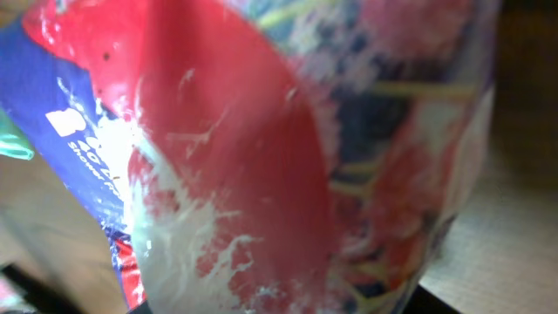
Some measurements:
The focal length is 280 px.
Question: From where this photo was taken, how far away is the surface at (554, 181)? Report lengths in millimetres. Just the number.
Answer: 73

Question: From where this photo was taken, how far away is the surface at (499, 213)? Report lengths in millimetres. Just the number.
Answer: 83

Question: What's the camera's distance to the surface at (23, 243)? Report lengths in millimetres. Just the number.
Answer: 404

Question: Can you tell how far the surface at (456, 225) is from the camera? Report lengths in millimetres. Just the number.
Answer: 91

